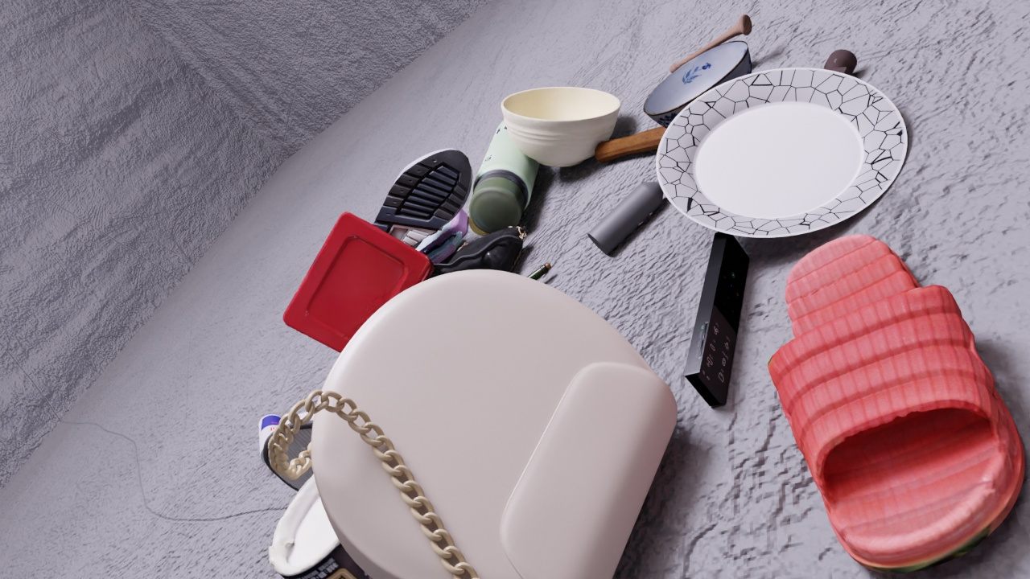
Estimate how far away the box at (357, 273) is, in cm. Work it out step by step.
Edge pixels: (390, 235), (326, 346)
Physical size across the line of sight: about 15.6 cm
Apparent size = sqrt((390 - 326)^2 + (346 - 235)^2) = 128 px
Focal length: about 740 px
Depth = focal length * physical size / apparent size = 740 * 15.6 / 128 = 90.2 cm
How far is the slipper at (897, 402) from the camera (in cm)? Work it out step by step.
Edge pixels: (825, 246), (957, 555)
Physical size across the line of sight: about 18.7 cm
Apparent size = sqrt((957 - 825)^2 + (555 - 246)^2) = 336 px
Depth = focal length * physical size / apparent size = 740 * 18.7 / 336 = 41.2 cm
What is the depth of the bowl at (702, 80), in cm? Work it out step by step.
Edge pixels: (645, 113), (747, 47)
Physical size across the line of sight: about 12.0 cm
Apparent size = sqrt((747 - 645)^2 + (113 - 47)^2) = 121 px
Depth = focal length * physical size / apparent size = 740 * 12.0 / 121 = 73.4 cm
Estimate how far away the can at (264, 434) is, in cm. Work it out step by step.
Edge pixels: (275, 414), (263, 461)
Physical size across the line of sight: about 6.2 cm
Apparent size = sqrt((275 - 263)^2 + (461 - 414)^2) = 49 px
Depth = focal length * physical size / apparent size = 740 * 6.2 / 49 = 93.6 cm
